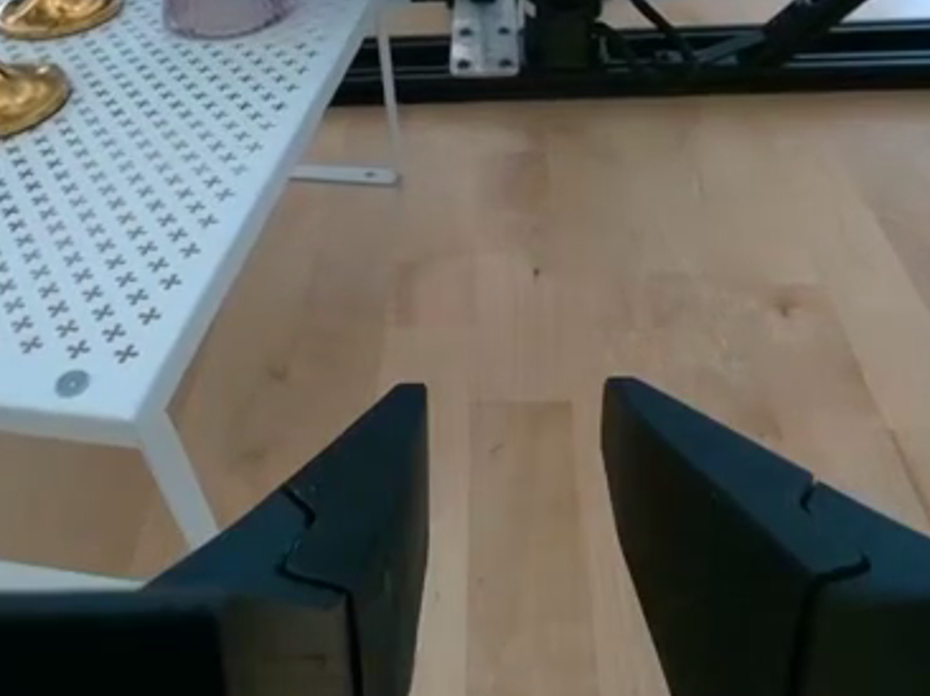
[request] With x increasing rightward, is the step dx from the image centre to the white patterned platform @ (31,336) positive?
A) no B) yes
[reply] A)
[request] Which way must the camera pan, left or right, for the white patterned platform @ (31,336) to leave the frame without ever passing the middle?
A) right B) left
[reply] A)
